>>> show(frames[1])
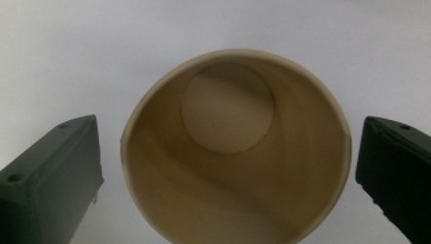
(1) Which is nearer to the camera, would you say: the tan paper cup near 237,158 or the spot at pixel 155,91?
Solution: The spot at pixel 155,91
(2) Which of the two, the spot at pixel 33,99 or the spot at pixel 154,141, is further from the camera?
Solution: The spot at pixel 33,99
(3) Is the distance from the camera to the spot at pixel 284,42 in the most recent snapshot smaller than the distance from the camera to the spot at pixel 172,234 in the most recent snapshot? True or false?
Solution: False
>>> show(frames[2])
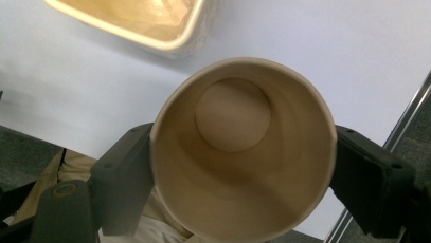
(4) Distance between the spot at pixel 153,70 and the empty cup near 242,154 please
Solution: About 25.9 cm
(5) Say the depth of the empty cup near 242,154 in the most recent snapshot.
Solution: About 17.7 cm
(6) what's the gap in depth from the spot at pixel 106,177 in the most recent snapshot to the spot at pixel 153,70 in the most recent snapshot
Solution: About 31.2 cm
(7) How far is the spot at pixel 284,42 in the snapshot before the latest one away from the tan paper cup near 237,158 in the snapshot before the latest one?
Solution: About 7.0 cm
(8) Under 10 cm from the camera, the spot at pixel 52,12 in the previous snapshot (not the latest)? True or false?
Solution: False
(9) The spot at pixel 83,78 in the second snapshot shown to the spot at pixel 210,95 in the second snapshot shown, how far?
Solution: About 30.6 cm
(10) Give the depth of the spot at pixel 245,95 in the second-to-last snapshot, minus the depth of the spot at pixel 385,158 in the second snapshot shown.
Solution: 10.1 cm
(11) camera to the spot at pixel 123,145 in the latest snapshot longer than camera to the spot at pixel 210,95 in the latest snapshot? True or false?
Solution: False
